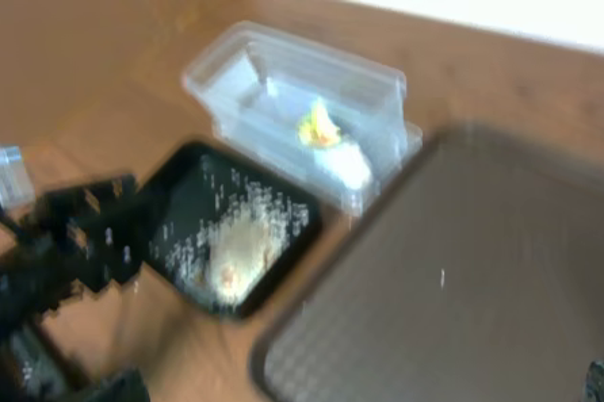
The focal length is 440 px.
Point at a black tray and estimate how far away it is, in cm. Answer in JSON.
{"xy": [205, 176], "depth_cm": 64.2}
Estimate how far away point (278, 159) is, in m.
0.59
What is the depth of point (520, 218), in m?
0.47
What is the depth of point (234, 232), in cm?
56.9
